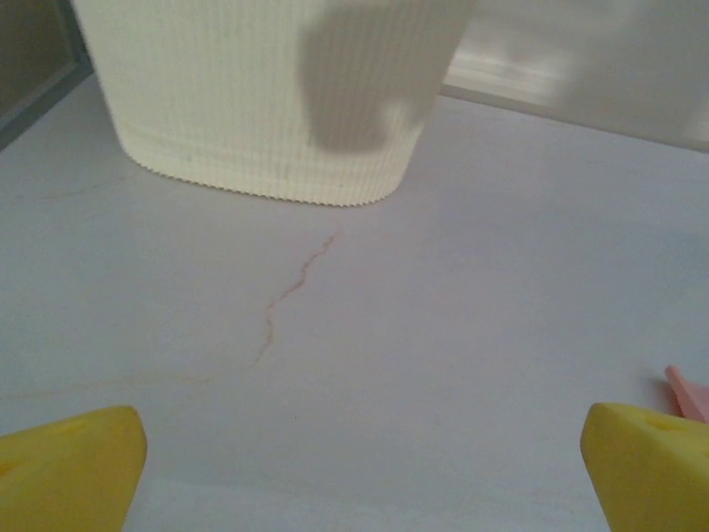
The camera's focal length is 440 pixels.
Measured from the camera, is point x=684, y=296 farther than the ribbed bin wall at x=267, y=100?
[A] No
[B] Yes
B
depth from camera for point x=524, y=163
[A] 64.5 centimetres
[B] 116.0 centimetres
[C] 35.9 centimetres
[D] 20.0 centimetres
C
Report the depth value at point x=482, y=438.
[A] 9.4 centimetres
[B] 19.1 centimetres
B
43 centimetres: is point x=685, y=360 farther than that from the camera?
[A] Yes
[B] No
B
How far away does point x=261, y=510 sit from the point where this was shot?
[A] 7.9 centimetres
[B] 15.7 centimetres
B
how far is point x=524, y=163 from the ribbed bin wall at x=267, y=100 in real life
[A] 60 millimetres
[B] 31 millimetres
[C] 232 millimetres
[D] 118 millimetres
C
